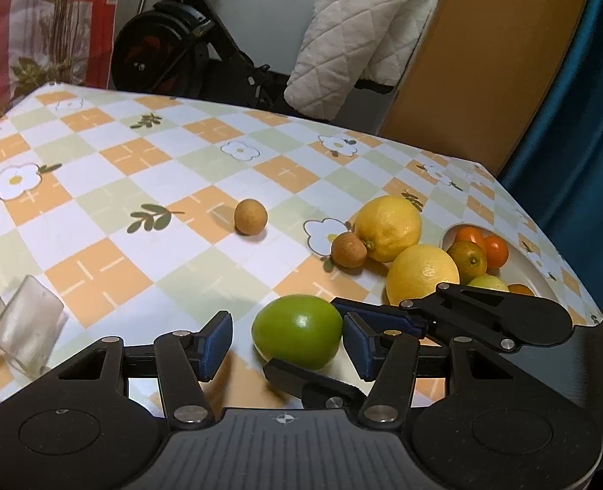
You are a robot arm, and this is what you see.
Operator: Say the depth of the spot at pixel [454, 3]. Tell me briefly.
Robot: From where the picture was taken, the spot at pixel [454, 3] is about 48cm away.
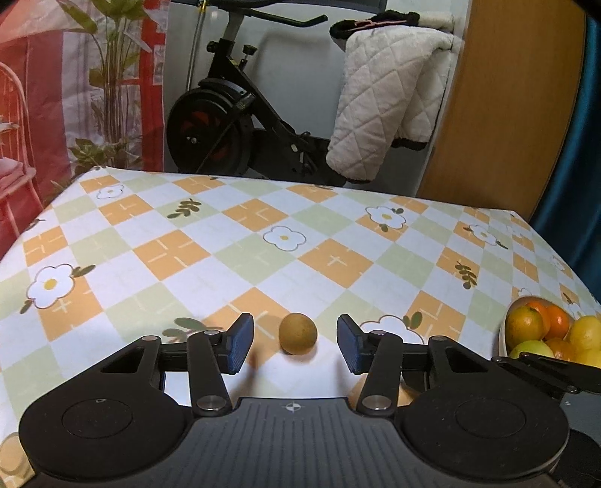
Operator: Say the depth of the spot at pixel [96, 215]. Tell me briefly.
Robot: From where the picture was taken, the spot at pixel [96, 215] is about 27cm away.
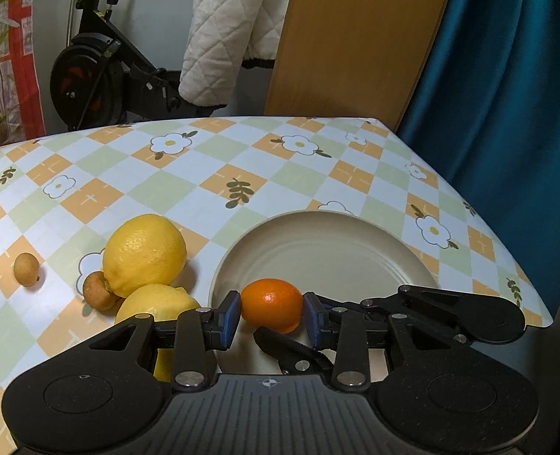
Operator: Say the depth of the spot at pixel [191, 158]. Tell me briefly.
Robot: From where the picture was taken, the spot at pixel [191, 158] is about 31cm away.
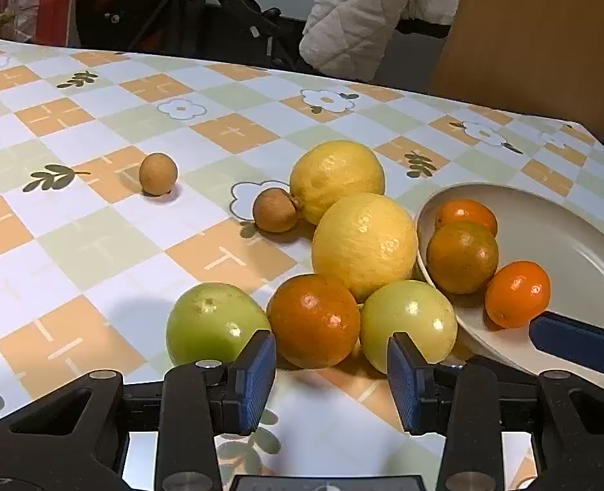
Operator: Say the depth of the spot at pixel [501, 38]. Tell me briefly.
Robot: From where the picture was taken, the spot at pixel [501, 38] is about 65cm away.
